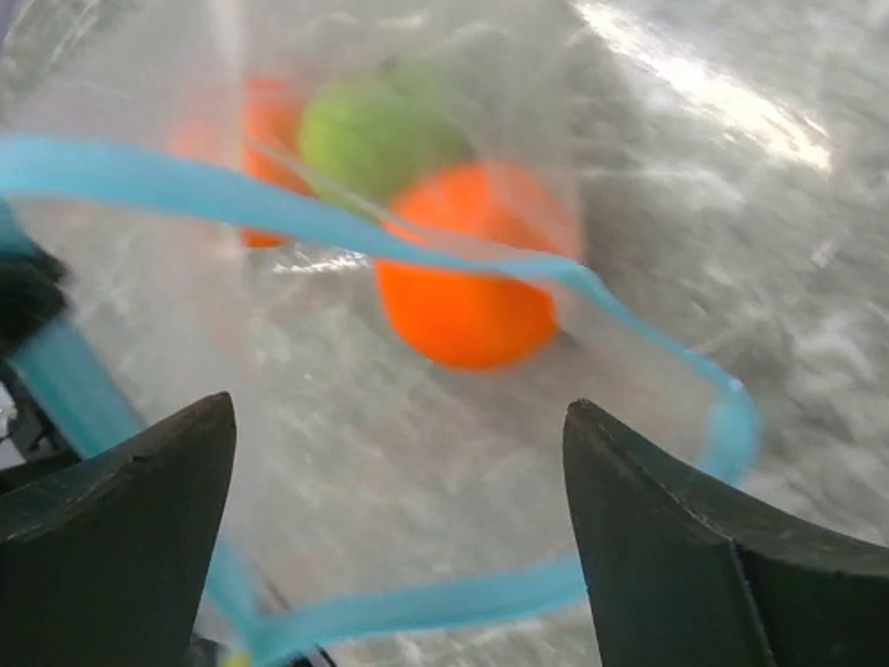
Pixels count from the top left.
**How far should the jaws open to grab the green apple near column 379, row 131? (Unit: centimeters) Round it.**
7 centimeters

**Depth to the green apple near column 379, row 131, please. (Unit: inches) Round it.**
12 inches

